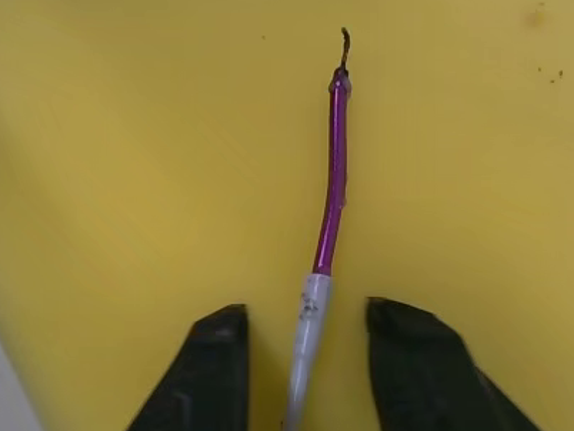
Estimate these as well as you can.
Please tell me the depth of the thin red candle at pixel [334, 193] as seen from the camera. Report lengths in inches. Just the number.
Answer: 4.4
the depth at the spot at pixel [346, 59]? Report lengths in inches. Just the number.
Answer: 4.9
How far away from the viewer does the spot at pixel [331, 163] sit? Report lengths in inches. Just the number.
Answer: 4.5
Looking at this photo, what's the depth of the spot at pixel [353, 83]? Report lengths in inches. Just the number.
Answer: 5.0
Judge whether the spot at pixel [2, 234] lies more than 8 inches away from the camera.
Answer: No.
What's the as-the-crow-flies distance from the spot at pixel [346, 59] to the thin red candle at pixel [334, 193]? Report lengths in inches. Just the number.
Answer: 1.3
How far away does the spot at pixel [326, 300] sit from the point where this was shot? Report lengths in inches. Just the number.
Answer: 4.1
